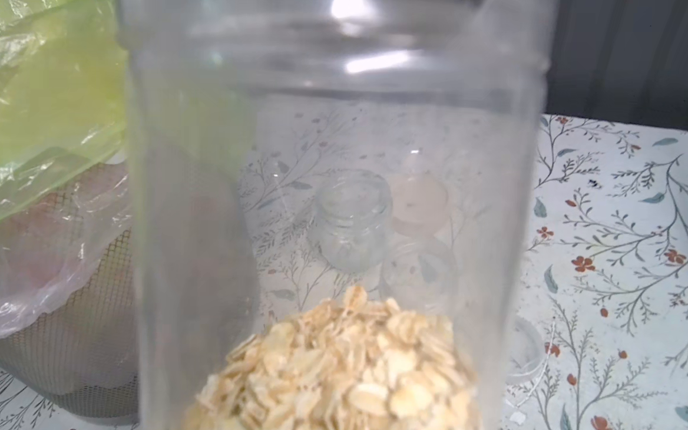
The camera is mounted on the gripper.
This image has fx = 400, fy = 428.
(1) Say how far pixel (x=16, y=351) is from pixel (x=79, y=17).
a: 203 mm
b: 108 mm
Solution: a
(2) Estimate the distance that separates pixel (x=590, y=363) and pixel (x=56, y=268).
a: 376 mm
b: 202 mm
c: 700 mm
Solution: a
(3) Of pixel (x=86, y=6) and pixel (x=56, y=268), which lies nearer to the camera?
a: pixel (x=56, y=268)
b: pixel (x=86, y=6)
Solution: b
